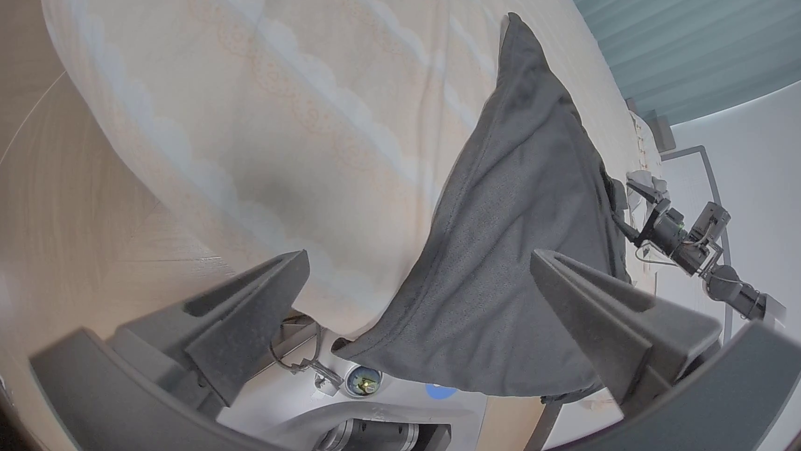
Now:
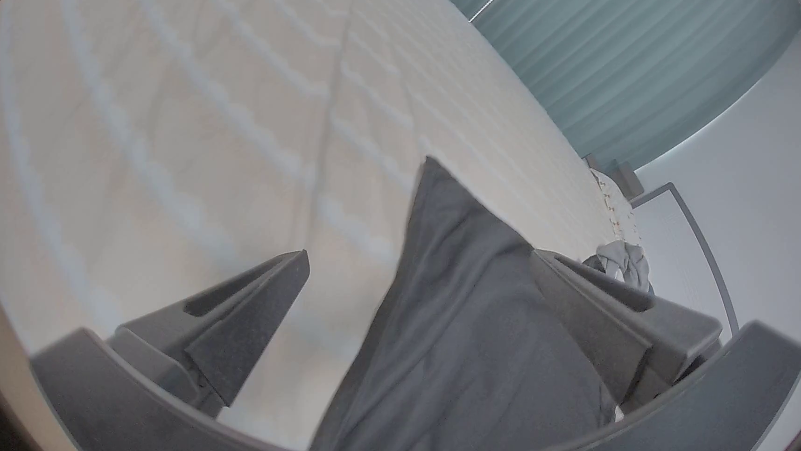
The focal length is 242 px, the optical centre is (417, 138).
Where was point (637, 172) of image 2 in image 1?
[673, 127]
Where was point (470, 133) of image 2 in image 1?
[538, 20]
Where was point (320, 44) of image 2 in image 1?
out of view
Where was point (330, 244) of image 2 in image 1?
[456, 44]
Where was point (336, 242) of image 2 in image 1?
[460, 44]
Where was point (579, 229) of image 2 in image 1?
[616, 144]
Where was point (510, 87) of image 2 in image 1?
[567, 5]
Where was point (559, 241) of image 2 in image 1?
[601, 140]
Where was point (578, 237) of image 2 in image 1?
[614, 149]
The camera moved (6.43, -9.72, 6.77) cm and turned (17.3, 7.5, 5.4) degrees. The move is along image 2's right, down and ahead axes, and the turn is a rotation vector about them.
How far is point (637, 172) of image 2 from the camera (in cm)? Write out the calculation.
Same point in image 1: (673, 127)
Lens distortion: too large to triangulate
Depth by eye ≈ 153.6 cm
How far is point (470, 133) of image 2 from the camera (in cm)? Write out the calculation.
Same point in image 1: (538, 20)
Lens distortion: too large to triangulate
Depth by eye ≈ 40.6 cm
